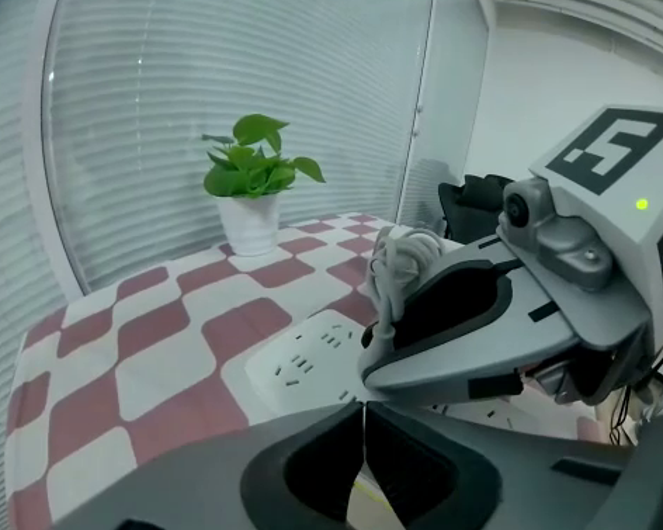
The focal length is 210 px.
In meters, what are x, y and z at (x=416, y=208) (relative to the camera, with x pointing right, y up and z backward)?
(0.465, 0.326, -1.123)

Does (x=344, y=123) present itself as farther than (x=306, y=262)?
Yes

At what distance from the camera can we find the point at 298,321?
21.0cm

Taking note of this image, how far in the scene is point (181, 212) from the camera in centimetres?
38.8

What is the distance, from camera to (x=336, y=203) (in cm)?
69.6

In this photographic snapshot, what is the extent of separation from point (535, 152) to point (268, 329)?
7.283ft

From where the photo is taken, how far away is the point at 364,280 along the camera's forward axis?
291 mm

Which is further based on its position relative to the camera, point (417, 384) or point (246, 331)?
point (246, 331)

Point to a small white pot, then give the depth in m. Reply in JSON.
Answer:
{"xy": [249, 229], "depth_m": 0.319}

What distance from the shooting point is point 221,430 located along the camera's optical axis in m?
0.107

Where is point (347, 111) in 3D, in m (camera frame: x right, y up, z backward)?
(0.035, 0.455, -0.573)

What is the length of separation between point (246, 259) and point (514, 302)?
0.344 m

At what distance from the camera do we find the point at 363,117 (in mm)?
620

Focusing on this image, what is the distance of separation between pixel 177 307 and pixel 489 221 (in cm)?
142.4

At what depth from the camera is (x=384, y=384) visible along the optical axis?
89mm

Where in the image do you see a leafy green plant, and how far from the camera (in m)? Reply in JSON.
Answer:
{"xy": [252, 165], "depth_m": 0.312}

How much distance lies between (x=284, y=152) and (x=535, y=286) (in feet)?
1.830

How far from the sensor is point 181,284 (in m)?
0.267

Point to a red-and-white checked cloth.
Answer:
(124, 363)

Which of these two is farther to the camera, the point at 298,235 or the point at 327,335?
the point at 298,235
